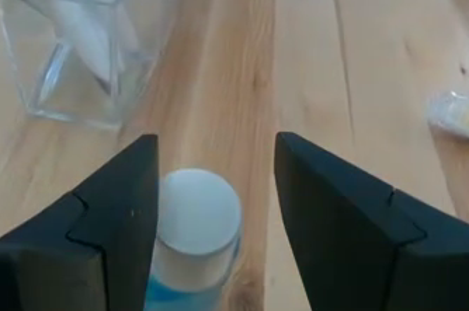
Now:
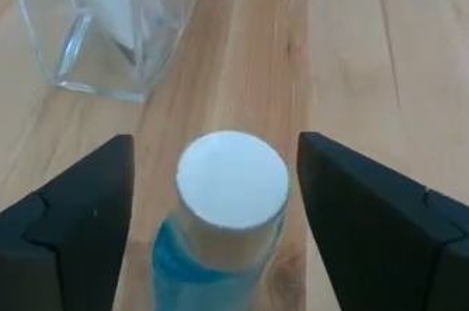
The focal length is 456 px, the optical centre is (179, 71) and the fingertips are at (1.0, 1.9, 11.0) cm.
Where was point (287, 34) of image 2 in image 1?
[253, 69]
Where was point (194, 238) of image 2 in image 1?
[162, 263]
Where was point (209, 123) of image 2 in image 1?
[179, 153]
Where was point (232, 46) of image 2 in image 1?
[202, 80]
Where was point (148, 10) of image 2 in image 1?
[124, 46]
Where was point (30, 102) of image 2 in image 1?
[8, 130]
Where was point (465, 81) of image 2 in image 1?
[413, 117]
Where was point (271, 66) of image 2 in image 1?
[238, 100]
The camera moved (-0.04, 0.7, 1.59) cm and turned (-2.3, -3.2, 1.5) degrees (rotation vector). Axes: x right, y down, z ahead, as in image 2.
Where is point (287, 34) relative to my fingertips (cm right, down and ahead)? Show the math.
Same point in image 1: (253, 69)
Lens distortion: small
Corrected for the turn = (253, 69) rotated by (2.3, 3.2, -1.5) degrees = (279, 48)
Parallax in y = 48 - 34 = 14 px
Pixels from centre = 48 - 71 = -23 px
Depth = (focal length * move down - pixels from centre * move ahead) / parallax = (456 * 0.7 - (-23) * 1.59) / 14 = (319.2 - (-36.57)) / 14 = 355.77 / 14 = 25.4 cm
Right of the camera = (x - centre x) * depth / focal length = (287 - 179) * 25.4 / 456 = 6.0 cm
Down from the camera = (y - centre y) * depth / focal length = (34 - 71) * 25.4 / 456 = -2.1 cm
Offset = (right, down, depth) - fingertips = (6.0, -2.1, 25.4) - (1.0, 1.9, 11.0) = (5.0, -4.0, 14.4) cm
Is that point where the fingertips would close? no
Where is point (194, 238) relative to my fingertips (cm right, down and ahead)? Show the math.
Same point in image 1: (162, 263)
Lens distortion: small
Corrected for the turn = (162, 263) rotated by (2.3, 3.2, -1.5) degrees = (192, 242)
Parallax in y = 242 - 238 = 4 px, too small to triangulate
Depth by eye ≈ 9.1 cm
Right of the camera = (x - centre x) * depth / focal length = (194 - 179) * 9.1 / 456 = 0.3 cm
Down from the camera = (y - centre y) * depth / focal length = (238 - 71) * 9.1 / 456 = 3.3 cm
Offset = (right, down, depth) - fingertips = (0.3, 3.3, 9.1) - (1.0, 1.9, 11.0) = (-0.7, 1.4, -1.9) cm
Is that point where the fingertips would close? yes
